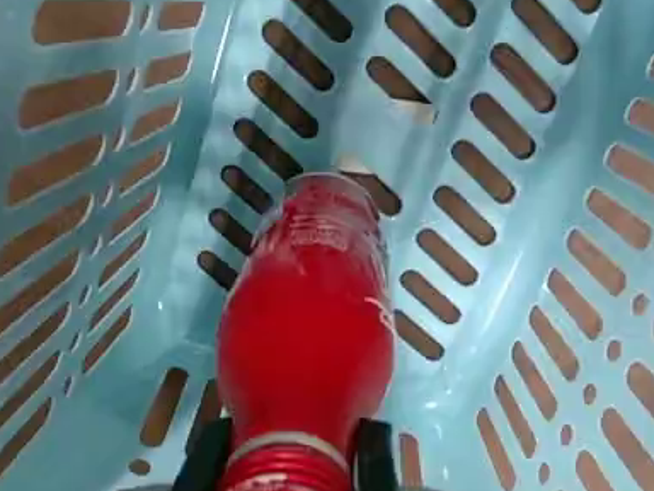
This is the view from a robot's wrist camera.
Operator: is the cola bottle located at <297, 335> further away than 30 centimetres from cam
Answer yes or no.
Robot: No.
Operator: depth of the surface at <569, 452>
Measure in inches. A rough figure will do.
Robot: It's roughly 10 inches from the lens.
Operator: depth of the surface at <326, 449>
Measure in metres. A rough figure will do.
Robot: About 0.13 metres from the camera.
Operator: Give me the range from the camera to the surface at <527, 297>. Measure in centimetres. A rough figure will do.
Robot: About 31 centimetres.
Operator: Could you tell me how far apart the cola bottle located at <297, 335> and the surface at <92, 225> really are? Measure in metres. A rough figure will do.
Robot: About 0.09 metres.
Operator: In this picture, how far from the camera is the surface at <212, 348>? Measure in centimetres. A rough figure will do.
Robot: Roughly 33 centimetres.
